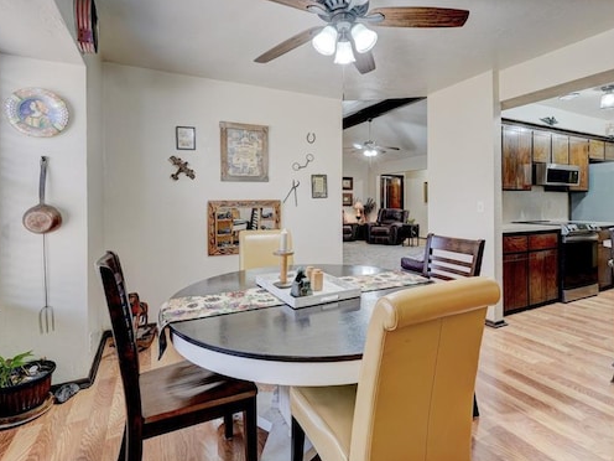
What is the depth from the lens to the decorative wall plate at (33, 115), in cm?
215.0
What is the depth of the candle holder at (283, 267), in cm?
178.5
